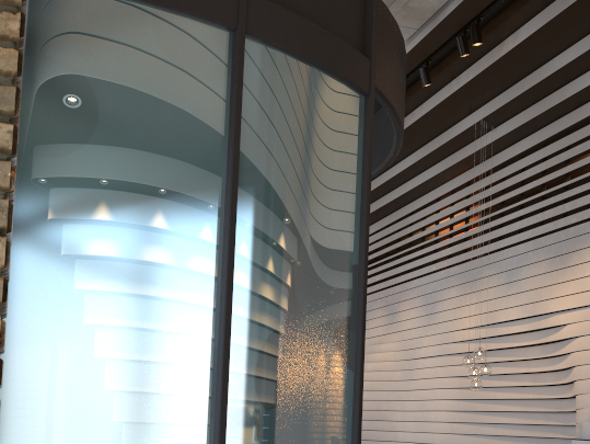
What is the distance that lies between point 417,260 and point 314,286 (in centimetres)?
1403

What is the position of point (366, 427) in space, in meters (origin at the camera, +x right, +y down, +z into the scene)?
(1.27, 3.66, 16.99)

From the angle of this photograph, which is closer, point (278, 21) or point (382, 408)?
point (278, 21)

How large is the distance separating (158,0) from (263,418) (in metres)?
1.17

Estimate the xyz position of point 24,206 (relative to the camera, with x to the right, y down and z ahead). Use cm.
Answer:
(-67, -3, 248)

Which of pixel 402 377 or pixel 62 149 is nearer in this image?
pixel 62 149

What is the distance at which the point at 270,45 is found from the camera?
2921mm

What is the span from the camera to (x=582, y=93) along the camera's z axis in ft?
38.6

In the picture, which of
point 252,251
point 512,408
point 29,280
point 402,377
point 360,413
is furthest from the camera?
point 402,377

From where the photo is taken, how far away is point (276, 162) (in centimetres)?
288

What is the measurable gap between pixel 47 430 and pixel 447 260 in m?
13.6

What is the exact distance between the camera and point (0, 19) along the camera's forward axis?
225cm

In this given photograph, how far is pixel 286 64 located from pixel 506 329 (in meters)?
11.1

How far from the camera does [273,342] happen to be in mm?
2789

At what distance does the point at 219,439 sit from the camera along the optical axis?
2586mm

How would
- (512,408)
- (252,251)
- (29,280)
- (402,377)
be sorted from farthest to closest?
(402,377) > (512,408) > (252,251) > (29,280)

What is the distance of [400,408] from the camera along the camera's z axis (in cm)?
1663

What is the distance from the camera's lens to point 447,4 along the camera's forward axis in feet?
36.8

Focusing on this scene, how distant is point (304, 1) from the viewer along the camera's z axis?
3067 mm

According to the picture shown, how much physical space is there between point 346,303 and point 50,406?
1051 millimetres

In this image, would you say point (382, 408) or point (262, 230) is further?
point (382, 408)

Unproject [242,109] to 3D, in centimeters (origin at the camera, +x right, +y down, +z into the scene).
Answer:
(-15, -31, 282)

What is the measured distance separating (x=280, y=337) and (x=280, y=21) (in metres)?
0.92
